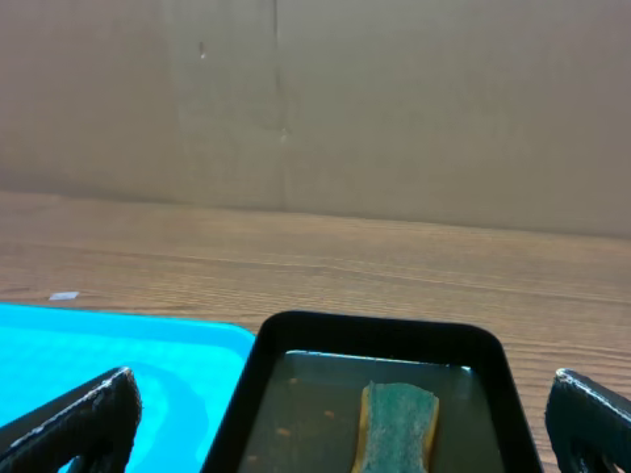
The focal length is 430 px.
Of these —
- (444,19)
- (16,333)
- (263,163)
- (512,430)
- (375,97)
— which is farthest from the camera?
(263,163)

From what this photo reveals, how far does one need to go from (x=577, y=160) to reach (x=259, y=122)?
17.05 inches

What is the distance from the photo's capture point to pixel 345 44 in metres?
0.532

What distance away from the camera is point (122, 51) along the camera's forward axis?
0.593 m

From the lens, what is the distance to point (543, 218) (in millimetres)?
586

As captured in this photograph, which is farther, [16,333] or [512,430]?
[16,333]

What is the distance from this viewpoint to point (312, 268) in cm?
50.2

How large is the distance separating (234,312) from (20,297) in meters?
0.227

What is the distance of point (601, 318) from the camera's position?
406mm

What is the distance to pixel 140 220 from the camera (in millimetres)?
631

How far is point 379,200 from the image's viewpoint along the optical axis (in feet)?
2.043

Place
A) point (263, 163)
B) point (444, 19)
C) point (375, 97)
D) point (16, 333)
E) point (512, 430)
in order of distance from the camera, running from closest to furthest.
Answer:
point (512, 430), point (16, 333), point (444, 19), point (375, 97), point (263, 163)

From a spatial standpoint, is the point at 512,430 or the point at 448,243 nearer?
the point at 512,430

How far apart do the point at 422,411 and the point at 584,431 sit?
20.4cm

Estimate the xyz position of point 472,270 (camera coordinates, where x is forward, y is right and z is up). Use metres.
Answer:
(0.494, 0.186, -0.040)

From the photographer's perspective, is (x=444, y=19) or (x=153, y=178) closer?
(x=444, y=19)

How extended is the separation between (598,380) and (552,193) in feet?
1.013

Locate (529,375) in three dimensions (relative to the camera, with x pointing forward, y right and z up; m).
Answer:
(0.341, 0.177, -0.115)

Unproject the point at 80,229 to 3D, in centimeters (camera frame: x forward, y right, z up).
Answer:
(60.5, -32.2, 1.0)

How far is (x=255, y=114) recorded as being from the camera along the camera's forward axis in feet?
1.964

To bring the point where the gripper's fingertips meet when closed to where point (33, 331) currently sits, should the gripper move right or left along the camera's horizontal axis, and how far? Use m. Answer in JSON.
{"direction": "left", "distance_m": 0.260}

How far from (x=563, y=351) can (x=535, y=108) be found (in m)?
0.313

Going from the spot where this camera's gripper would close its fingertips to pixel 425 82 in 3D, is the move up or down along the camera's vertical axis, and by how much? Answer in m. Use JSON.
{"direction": "up", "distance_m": 0.231}

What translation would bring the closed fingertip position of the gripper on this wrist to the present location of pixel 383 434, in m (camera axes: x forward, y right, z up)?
(0.163, 0.036, -0.086)

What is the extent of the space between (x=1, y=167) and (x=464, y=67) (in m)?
0.739

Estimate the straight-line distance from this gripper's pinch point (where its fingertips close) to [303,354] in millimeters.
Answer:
278

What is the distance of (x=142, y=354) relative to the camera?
0.371 metres
